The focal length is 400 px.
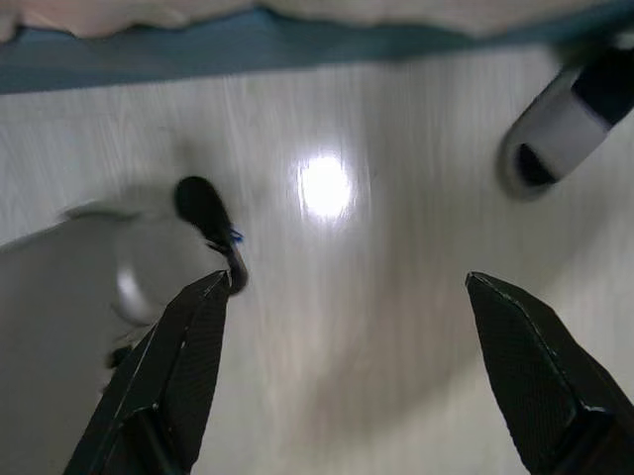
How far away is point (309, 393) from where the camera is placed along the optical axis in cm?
65.6

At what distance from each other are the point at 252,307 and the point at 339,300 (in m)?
0.136

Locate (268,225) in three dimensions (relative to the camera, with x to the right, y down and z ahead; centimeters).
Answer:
(-7.2, -1.1, 60.2)

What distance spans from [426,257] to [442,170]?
134mm

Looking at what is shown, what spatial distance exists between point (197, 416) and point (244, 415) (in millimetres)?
636

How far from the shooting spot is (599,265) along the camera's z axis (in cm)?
63.2

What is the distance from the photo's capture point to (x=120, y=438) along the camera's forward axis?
6.2 centimetres

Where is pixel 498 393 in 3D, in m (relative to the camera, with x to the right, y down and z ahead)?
(0.043, 0.038, 0.095)

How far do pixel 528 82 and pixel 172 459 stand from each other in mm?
648

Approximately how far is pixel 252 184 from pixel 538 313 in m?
0.532

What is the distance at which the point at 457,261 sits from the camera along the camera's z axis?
2.039 ft

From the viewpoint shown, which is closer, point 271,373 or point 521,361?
point 521,361

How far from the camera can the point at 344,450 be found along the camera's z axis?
0.683 m

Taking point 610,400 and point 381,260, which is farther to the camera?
point 381,260

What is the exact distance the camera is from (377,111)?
22.73 inches

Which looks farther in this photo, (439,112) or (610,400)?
(439,112)

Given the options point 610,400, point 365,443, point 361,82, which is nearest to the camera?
point 610,400

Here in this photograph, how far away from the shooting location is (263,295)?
61.9 centimetres

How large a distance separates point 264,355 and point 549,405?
599 millimetres

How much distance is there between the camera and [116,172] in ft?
1.892

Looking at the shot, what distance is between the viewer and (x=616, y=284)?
642 mm

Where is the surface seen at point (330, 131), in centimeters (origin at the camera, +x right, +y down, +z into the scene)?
(1.9, -14.7, 58.1)

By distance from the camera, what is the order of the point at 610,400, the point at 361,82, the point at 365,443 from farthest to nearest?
the point at 365,443, the point at 361,82, the point at 610,400
